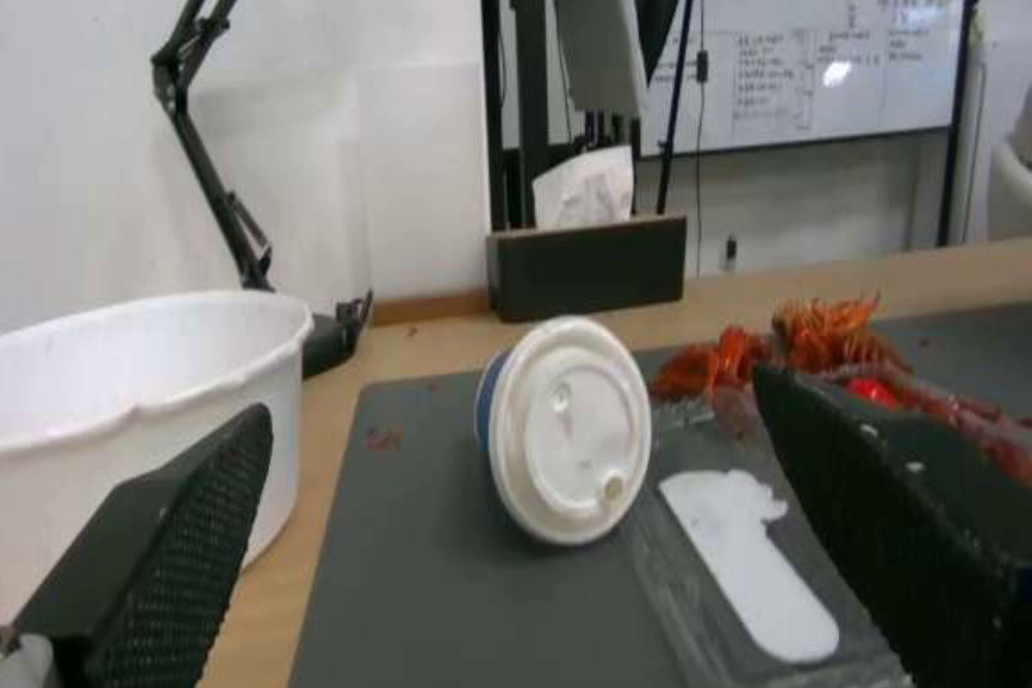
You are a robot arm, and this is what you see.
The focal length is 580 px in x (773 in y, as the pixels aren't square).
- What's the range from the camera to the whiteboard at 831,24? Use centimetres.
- 243.5 centimetres
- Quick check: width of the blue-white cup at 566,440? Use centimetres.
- 9.0 centimetres
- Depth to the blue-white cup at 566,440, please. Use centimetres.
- 29.6 centimetres
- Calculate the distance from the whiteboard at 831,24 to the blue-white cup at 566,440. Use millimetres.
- 2849 millimetres
